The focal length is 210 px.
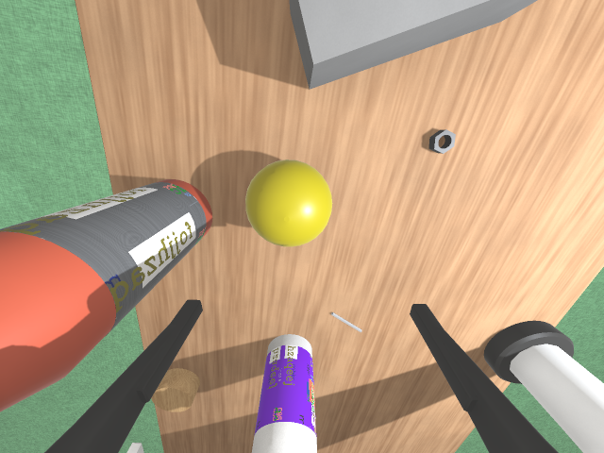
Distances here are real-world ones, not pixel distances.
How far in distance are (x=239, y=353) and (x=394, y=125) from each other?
31.3cm

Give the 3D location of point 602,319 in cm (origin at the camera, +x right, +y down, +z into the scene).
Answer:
(192.1, 59.4, 136.2)

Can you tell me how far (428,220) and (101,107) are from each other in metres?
0.301

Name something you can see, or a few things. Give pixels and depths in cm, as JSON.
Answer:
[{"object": "cylinder", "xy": [176, 390], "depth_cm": 26.8}, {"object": "nut", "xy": [446, 143], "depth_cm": 17.9}, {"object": "ball", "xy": [289, 203], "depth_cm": 13.4}, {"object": "bottle", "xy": [86, 276], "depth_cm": 8.7}]

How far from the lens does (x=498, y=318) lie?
258mm

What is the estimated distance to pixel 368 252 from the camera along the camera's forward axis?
222 mm

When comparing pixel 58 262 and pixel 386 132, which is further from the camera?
pixel 386 132

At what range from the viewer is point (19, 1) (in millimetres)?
766

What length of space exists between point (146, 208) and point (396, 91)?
0.199m

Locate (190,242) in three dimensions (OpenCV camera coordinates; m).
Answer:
(-0.087, 0.012, 0.166)

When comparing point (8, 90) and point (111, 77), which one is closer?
point (111, 77)

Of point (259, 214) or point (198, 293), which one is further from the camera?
point (198, 293)

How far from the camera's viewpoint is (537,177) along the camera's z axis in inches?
7.62

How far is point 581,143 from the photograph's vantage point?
18.3cm

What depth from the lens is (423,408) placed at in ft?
1.072

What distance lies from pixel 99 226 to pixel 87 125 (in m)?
1.242

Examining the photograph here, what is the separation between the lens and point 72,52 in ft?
2.701

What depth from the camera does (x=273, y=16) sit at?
0.150m
